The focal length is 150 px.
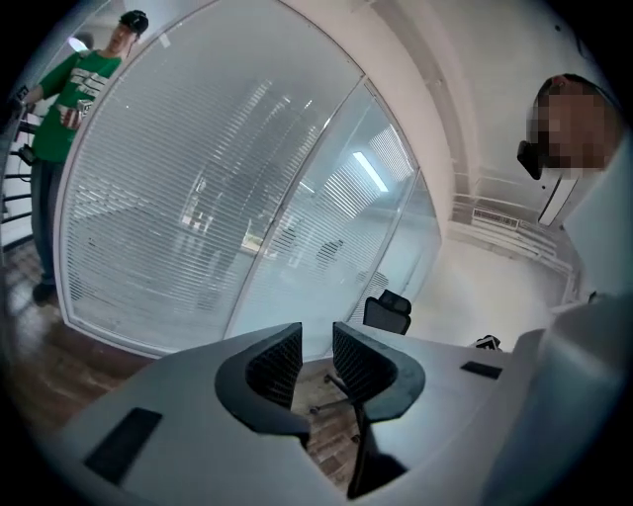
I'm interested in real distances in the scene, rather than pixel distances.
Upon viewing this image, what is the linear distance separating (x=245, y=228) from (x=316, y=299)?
2.255ft

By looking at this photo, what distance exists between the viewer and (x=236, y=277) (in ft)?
2.278

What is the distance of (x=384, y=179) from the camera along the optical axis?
3.392 ft

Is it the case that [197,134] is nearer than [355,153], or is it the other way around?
[197,134]

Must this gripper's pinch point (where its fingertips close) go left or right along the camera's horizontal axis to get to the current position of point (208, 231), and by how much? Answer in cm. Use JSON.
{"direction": "left", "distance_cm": 48.1}

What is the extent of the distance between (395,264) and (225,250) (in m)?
1.588

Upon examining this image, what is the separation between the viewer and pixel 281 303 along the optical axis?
89.0 cm

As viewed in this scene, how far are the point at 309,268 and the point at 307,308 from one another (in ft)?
1.057

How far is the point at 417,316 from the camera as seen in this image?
2.688m

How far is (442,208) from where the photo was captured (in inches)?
81.65

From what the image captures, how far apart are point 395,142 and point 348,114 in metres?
0.533

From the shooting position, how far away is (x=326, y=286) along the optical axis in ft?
3.446

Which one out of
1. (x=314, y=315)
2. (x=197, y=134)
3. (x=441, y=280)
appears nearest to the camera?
(x=197, y=134)

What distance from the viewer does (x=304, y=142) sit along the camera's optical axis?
0.646 metres

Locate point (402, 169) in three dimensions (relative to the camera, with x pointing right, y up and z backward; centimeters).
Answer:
(75.4, 73.2, -112.2)

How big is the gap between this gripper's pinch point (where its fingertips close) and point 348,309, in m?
1.328

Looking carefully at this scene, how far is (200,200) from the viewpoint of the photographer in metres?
0.506

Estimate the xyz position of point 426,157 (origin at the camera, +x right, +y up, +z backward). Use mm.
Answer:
(1266, 1090, -1323)

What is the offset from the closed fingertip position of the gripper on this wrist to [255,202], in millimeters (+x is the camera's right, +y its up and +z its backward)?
(-288, 281, -525)

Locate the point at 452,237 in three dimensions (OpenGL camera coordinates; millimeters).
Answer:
(3114, 325, -2733)

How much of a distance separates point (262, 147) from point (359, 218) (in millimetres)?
743

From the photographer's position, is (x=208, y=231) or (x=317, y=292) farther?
(x=317, y=292)

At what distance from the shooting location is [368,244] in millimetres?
1160

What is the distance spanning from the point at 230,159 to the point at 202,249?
1.343 feet

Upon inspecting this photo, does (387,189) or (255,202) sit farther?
(387,189)

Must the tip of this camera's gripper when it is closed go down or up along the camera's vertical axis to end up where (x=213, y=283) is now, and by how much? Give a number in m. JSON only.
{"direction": "down", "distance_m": 0.101}

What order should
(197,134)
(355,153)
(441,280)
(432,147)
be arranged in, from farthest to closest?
(441,280) → (432,147) → (355,153) → (197,134)
